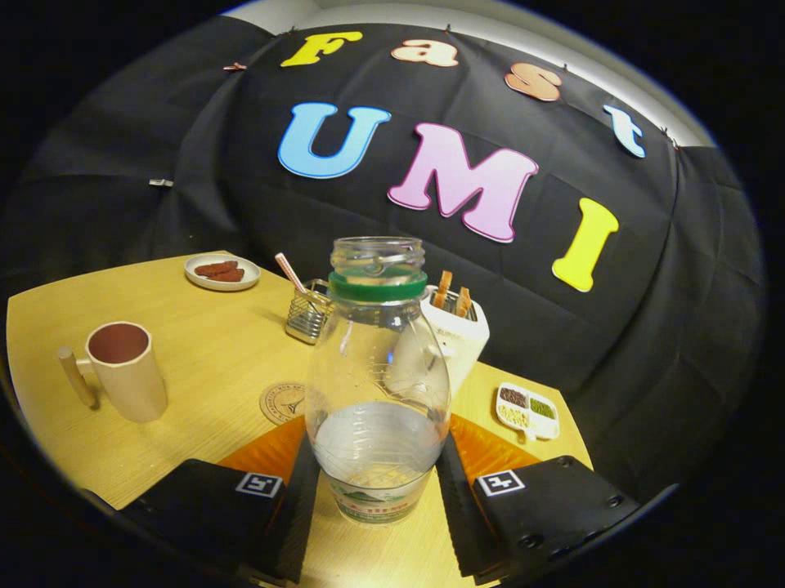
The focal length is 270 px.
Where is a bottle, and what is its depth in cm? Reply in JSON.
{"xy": [377, 384], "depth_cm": 8.8}
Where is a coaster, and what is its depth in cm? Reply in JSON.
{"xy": [283, 402], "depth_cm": 32.0}
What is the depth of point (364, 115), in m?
0.576
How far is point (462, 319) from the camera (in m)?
0.375
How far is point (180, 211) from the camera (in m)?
0.784
